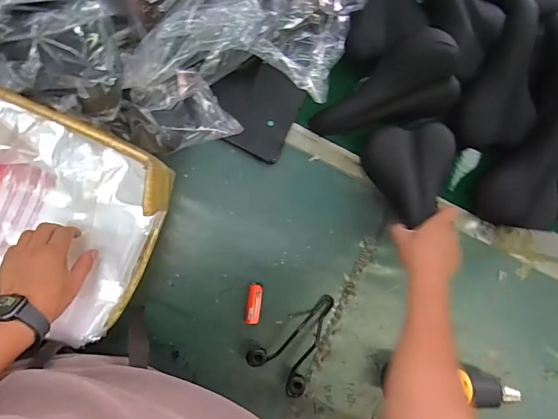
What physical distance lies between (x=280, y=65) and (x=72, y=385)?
0.490 meters

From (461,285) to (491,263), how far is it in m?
0.075

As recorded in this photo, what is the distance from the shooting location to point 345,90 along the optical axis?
0.728 m

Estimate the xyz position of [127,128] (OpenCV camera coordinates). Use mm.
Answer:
(-225, -121, 609)

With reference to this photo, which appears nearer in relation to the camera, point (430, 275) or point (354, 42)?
point (430, 275)

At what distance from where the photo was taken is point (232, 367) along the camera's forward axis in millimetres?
740

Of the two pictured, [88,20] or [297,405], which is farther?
[297,405]

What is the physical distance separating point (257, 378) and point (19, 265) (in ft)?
1.424

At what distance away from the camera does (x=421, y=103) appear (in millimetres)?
707

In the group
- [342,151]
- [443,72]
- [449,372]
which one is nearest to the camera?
[449,372]

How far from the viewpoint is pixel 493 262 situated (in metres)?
0.800

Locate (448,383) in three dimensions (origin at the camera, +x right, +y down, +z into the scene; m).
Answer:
(0.191, 0.196, 0.460)

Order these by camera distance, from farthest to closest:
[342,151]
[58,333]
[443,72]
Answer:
[342,151] → [443,72] → [58,333]

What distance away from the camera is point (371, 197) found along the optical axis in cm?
76.1

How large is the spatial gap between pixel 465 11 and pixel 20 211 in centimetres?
80.4

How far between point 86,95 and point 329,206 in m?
0.437

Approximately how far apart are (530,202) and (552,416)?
1.499ft

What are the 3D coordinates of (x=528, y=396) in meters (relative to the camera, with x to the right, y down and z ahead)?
(0.513, 0.384, 0.841)

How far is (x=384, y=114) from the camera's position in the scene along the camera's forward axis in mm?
733

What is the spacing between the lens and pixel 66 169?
61.3cm

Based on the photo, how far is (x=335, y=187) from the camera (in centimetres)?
75.6

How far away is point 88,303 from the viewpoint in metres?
0.634
